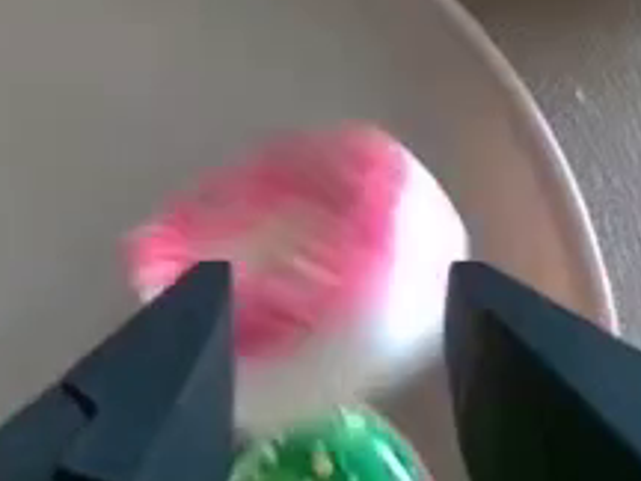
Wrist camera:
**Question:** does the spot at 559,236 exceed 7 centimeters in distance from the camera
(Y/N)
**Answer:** Y

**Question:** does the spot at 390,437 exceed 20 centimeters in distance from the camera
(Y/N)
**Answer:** N

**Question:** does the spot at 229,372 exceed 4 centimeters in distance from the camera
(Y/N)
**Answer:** Y

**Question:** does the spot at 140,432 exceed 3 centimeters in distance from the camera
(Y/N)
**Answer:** Y

